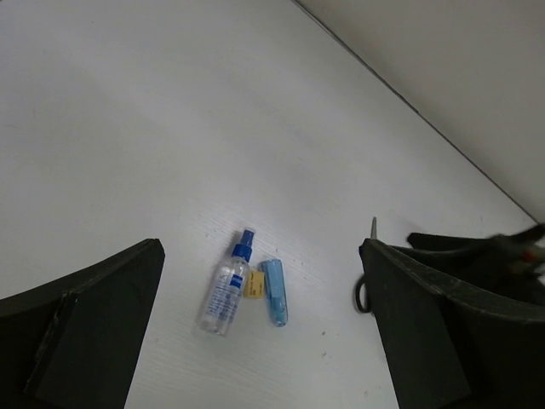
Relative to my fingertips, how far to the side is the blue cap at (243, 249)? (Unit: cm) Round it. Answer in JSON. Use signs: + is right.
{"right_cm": -3}
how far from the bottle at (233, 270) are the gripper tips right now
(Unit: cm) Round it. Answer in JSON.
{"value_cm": 25}
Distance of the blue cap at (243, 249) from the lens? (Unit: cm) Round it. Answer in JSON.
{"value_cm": 40}
